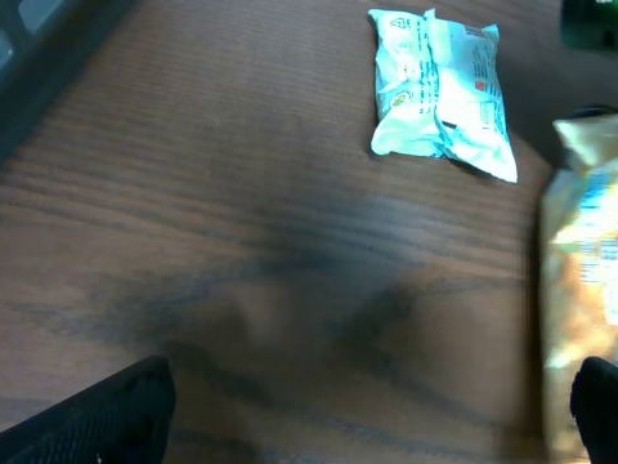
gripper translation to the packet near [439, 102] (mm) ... 39 right, 35 up, 168 forward
